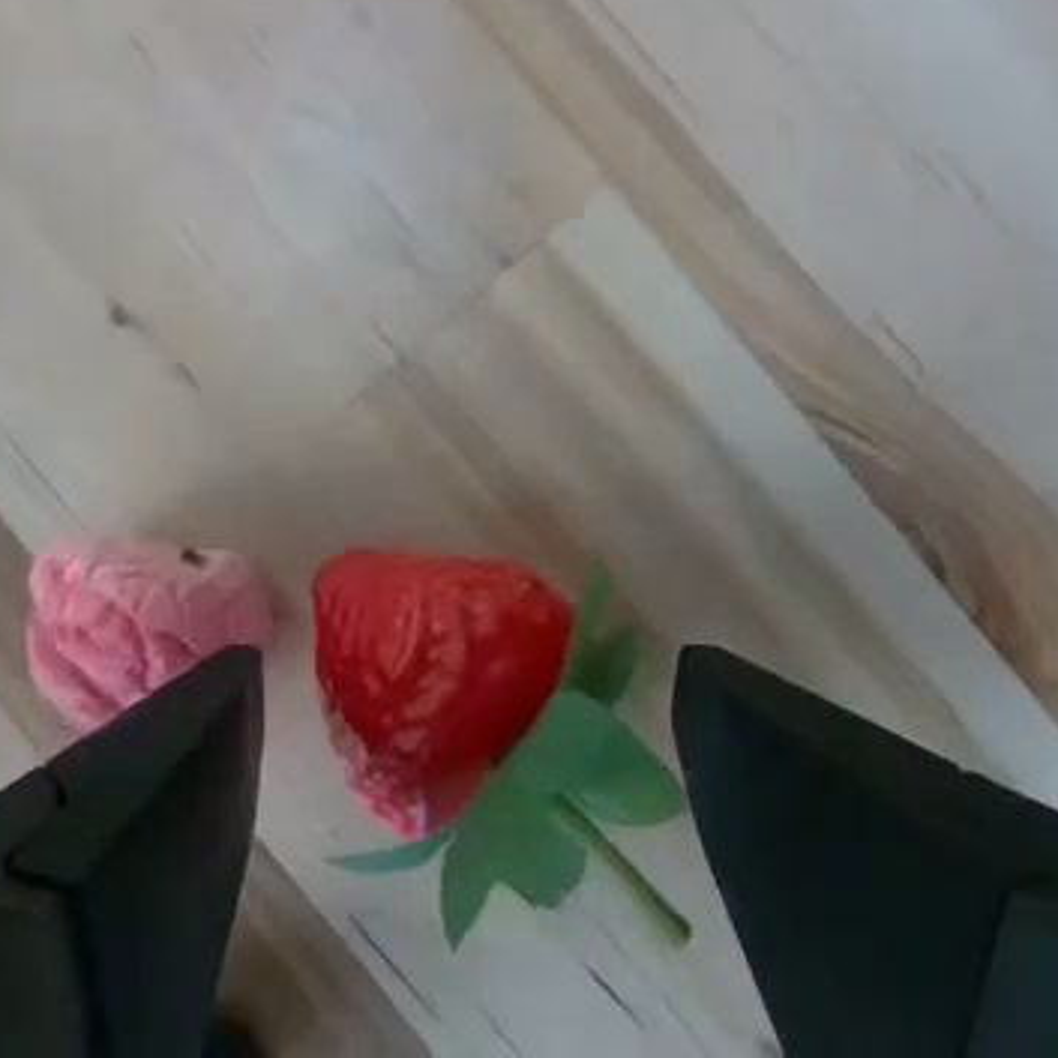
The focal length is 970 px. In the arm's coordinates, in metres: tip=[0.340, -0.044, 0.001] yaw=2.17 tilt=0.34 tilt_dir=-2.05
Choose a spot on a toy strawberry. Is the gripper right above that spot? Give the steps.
Toy strawberry: pixel (439, 675)
Going straight down, the gripper lands at: (490, 697)
Error right in the picture ≈ -0.004 m
Error up in the picture ≈ 0.005 m
Picture right, in the arm's axes = (cos(yaw), sin(yaw)) = (cos(2.17), sin(2.17)) = (-0.564, 0.826)
Picture up, in the arm's axes = (-sin(yaw), cos(yaw)) = (-0.826, -0.564)
Move = error right · picture right + error up · picture up = -0.004 · (-0.564, 0.826) + 0.005 · (-0.826, -0.564) = (-0.002, -0.006) m
Goal = tip + move = (0.340, -0.044) + (-0.002, -0.006) = (0.338, -0.050) m
Length of the move = √((-0.002)² + (-0.006)²) = 0.006 m
Lined up (within 0.02 m)? 0.006 < 0.02, so yes
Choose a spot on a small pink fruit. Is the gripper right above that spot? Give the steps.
Small pink fruit: pixel (148, 627)
Going straight down, the gripper lands at: (490, 697)
Error right in the picture ≈ -0.037 m
Error up in the picture ≈ 0.008 m
Picture right, in the arm's axes = (cos(yaw), sin(yaw)) = (cos(2.17), sin(2.17)) = (-0.564, 0.826)
Picture up, in the arm's axes = (-sin(yaw), cos(yaw)) = (-0.826, -0.564)
Move = error right · picture right + error up · picture up = -0.037 · (-0.564, 0.826) + 0.008 · (-0.826, -0.564) = (0.014, -0.035) m
Goal = tip + move = (0.340, -0.044) + (0.014, -0.035) = (0.354, -0.079) m
Length of the move = √(0.014² + (-0.035)²) = 0.038 m
Lined up (within 0.02 m)? 0.038 ≥ 0.02, so no
